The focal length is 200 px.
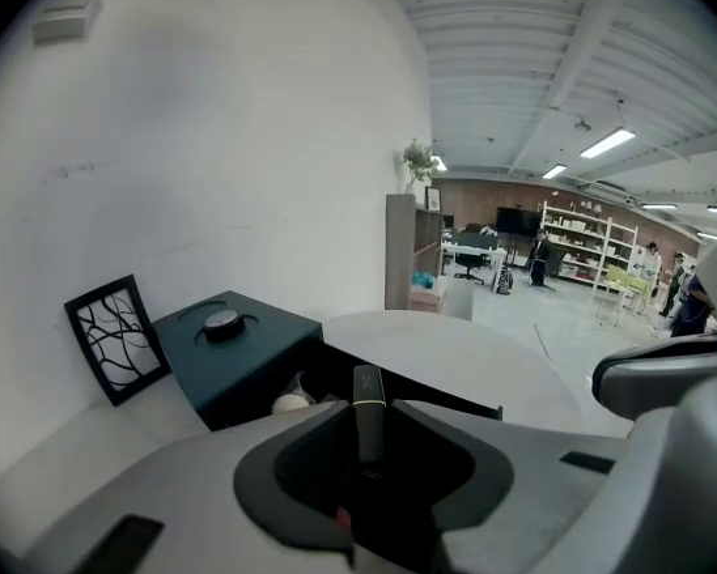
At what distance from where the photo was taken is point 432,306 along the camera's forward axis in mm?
1113

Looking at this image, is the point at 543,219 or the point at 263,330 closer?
the point at 263,330

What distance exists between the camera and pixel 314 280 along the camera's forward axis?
532 millimetres

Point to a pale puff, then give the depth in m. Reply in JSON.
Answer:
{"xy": [291, 402], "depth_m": 0.143}

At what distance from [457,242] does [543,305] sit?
1.82 meters

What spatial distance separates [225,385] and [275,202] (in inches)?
14.67

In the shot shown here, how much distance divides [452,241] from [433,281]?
233.6cm

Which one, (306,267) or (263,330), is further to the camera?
(306,267)

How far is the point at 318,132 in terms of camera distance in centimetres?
44.8

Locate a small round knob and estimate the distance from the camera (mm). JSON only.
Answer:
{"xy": [223, 322], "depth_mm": 193}

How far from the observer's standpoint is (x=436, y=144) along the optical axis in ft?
10.80

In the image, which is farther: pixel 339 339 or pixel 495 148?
pixel 495 148

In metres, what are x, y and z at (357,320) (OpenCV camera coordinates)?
(-0.002, 0.063, 0.361)

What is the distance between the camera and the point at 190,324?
0.711ft

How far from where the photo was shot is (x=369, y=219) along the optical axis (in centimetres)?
73.7

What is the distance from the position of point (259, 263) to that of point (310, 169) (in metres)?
0.27

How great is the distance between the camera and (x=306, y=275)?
1.653 feet

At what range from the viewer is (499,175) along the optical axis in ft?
12.08

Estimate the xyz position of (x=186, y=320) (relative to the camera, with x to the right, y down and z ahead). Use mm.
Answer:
(-239, 42, 226)

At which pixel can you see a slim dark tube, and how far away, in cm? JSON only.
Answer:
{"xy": [367, 395], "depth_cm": 10.1}
